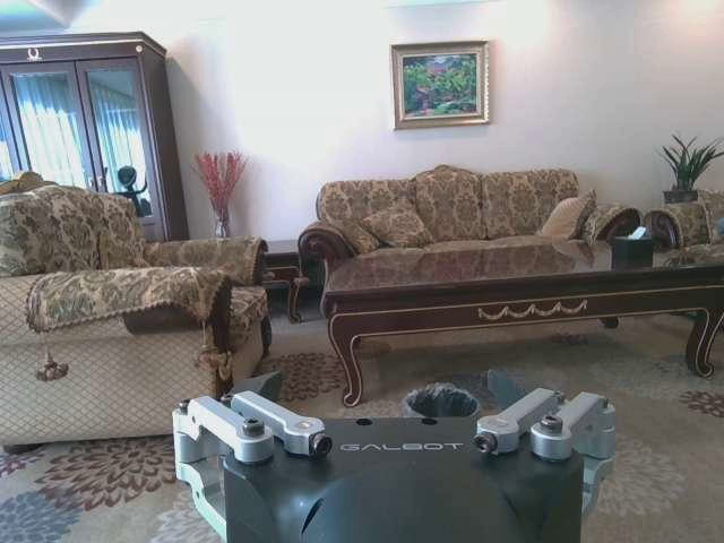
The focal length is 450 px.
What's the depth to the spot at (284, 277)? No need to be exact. 10 feet
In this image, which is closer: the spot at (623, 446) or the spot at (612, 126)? The spot at (623, 446)
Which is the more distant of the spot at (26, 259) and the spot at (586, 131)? The spot at (586, 131)
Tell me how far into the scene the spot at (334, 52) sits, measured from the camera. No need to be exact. 12 feet
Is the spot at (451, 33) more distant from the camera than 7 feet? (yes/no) Yes
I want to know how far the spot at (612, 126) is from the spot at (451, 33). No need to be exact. 5 feet
